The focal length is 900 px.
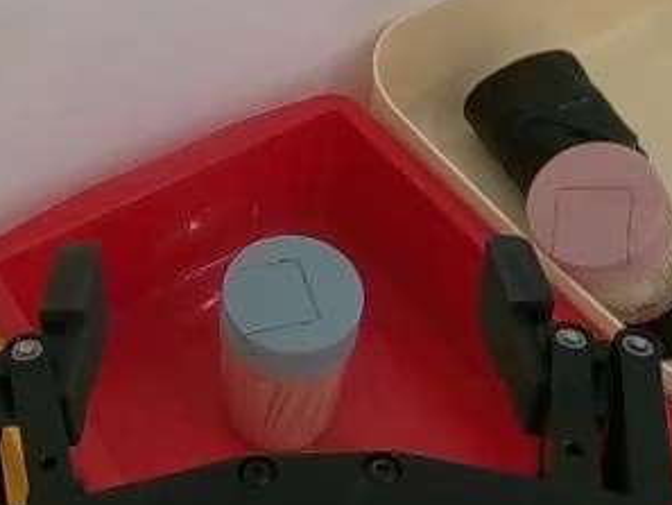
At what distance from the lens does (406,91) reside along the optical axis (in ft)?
1.511

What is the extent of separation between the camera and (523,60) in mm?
474

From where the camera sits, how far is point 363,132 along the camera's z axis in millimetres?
390

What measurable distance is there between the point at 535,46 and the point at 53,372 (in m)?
0.428

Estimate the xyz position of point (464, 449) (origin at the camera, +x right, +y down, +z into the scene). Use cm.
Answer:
(5.2, 8.0, 37.4)

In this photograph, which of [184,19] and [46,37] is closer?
[46,37]

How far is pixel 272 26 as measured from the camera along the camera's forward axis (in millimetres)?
380

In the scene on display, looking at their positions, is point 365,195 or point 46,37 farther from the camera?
point 365,195

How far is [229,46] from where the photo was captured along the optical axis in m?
0.373

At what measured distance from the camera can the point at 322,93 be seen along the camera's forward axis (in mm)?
434

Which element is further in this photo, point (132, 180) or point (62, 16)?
point (132, 180)

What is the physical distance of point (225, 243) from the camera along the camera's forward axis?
41.7 centimetres

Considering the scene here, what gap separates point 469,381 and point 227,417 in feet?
0.344

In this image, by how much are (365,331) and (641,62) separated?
0.267 meters

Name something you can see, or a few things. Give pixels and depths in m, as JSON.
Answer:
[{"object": "pink-lidded jar", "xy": [600, 225], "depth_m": 0.360}, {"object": "garbage bag", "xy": [537, 105], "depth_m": 0.455}]

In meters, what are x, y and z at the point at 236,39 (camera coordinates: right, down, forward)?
(-0.042, -0.090, 0.372)

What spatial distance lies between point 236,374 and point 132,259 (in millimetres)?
80

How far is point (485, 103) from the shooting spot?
47.2cm
